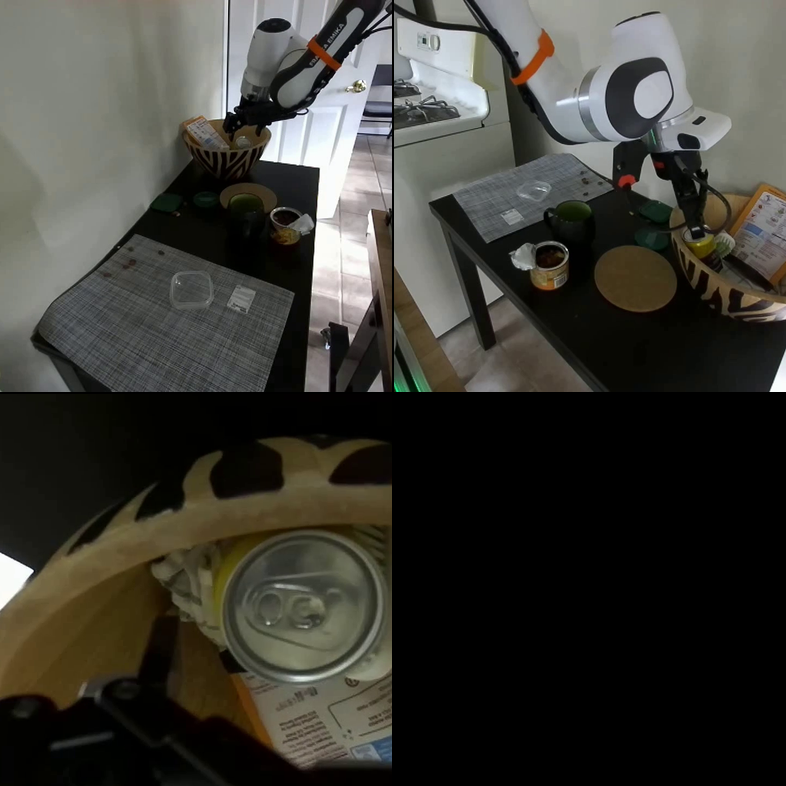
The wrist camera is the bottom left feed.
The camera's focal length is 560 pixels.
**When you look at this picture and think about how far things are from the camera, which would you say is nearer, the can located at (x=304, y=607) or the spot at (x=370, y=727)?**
The can located at (x=304, y=607)

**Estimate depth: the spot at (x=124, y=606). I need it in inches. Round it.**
13 in

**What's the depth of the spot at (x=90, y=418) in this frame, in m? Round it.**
0.31 m

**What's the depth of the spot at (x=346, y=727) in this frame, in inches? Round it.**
12 in

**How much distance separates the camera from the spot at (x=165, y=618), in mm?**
154 mm

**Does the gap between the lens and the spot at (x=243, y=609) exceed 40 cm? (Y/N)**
N

